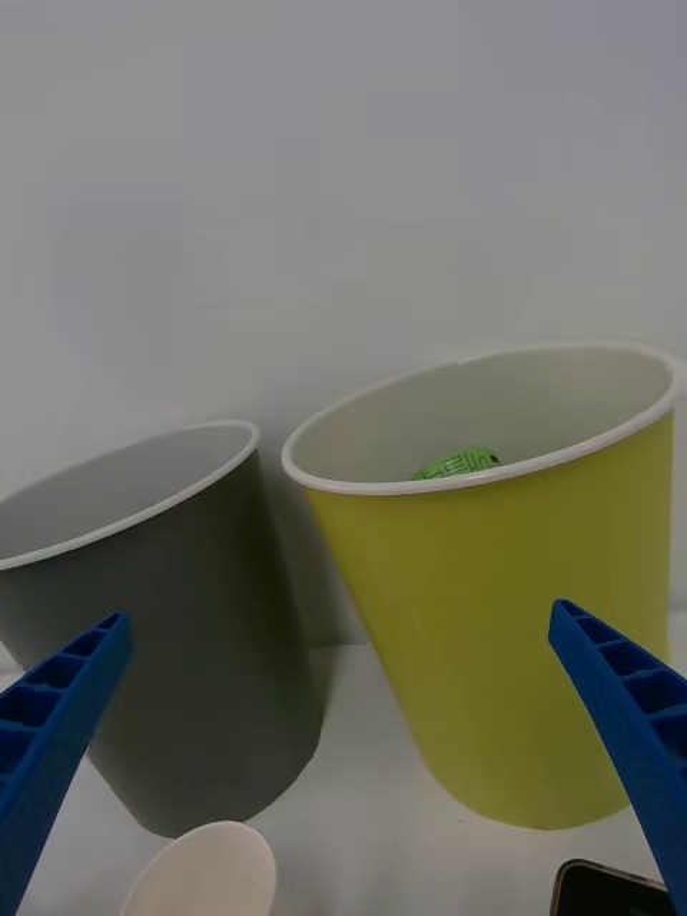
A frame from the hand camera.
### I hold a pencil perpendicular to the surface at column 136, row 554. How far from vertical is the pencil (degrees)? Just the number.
80

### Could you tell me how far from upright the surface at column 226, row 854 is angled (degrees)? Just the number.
13

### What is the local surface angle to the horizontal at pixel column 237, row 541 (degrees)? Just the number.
82

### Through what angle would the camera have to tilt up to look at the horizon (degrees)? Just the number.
18

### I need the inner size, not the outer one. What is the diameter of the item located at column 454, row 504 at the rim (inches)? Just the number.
7.5

